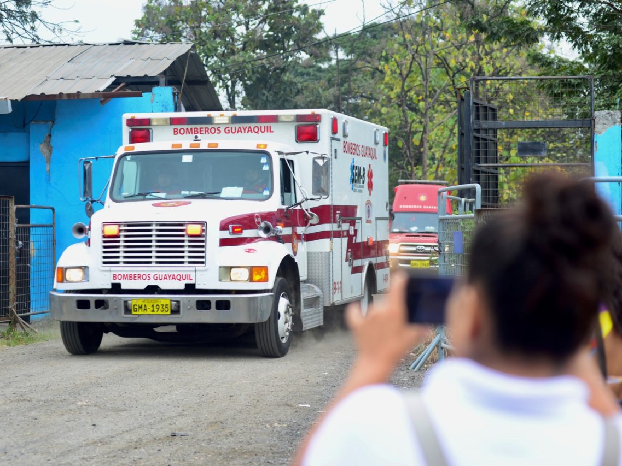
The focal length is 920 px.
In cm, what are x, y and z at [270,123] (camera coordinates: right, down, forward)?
(-52, -140, 1175)

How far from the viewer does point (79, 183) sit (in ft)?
38.0

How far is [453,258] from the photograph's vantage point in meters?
9.03

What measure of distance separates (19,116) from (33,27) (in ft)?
32.3

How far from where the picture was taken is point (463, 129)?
46.5 feet

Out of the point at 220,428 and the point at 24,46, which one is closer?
the point at 220,428

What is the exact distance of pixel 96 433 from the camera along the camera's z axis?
21.2 feet

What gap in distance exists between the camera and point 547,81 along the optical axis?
1738 cm

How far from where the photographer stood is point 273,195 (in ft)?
35.1

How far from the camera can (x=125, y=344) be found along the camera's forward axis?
1224 centimetres

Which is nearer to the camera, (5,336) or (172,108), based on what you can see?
(5,336)

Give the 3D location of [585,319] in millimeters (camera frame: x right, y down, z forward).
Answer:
(434, 137, 1456)

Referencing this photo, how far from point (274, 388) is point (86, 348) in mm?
3289

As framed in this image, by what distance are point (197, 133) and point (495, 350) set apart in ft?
35.4

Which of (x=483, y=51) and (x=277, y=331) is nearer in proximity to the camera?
(x=277, y=331)

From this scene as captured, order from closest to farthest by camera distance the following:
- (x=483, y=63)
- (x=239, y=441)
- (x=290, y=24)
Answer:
(x=239, y=441)
(x=483, y=63)
(x=290, y=24)

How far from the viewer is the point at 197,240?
1000 centimetres

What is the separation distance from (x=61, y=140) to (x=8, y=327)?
3.92 m

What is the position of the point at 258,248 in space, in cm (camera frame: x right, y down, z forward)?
(-58, 17, 1015)

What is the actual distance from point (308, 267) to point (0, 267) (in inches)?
187

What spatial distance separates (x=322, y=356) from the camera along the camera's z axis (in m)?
10.9

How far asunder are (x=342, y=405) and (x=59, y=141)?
14930 mm

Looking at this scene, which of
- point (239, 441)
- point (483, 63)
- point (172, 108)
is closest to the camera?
point (239, 441)
